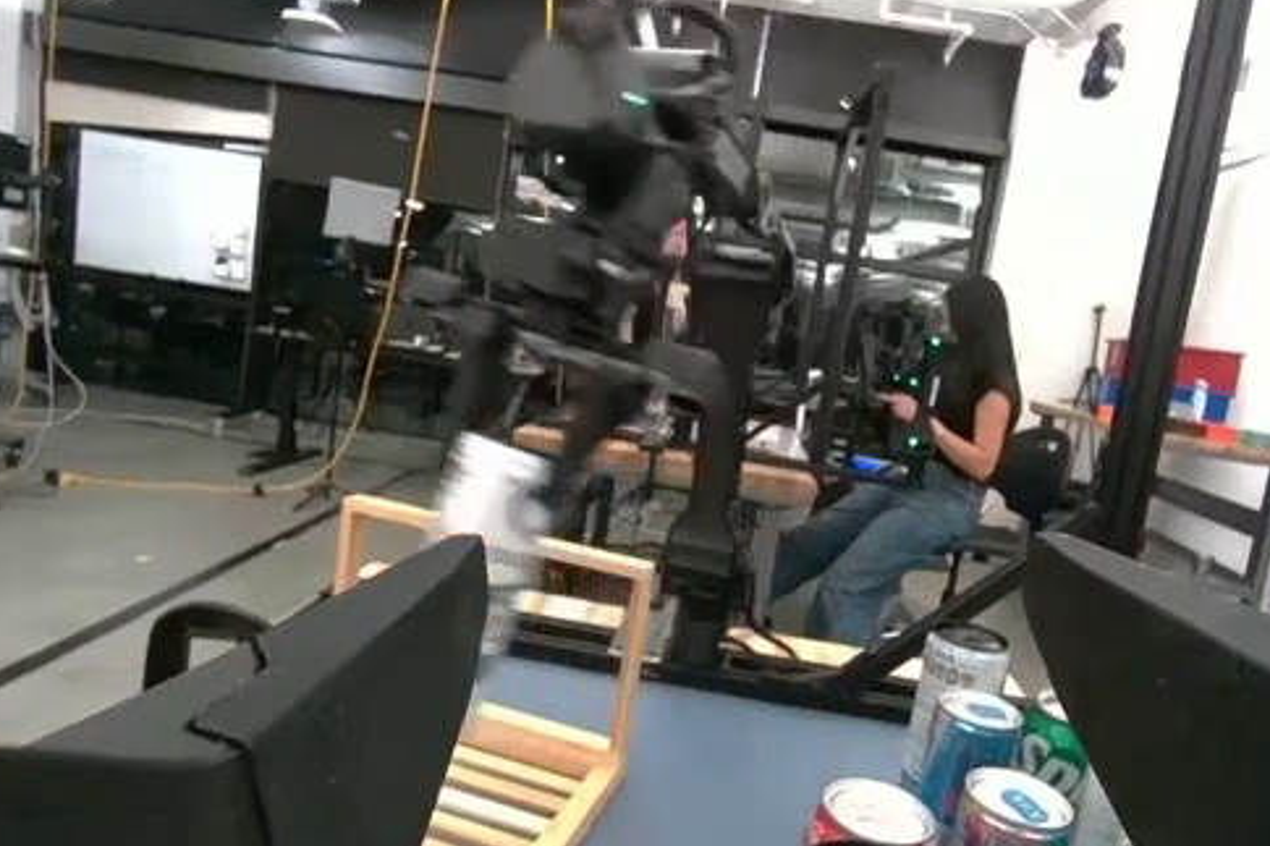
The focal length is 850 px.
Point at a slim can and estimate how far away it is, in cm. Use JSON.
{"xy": [870, 813], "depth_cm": 41.8}
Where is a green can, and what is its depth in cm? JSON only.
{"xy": [1051, 758], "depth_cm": 51.4}
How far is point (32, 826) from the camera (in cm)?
4.2
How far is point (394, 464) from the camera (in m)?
3.897
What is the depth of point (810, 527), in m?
2.247
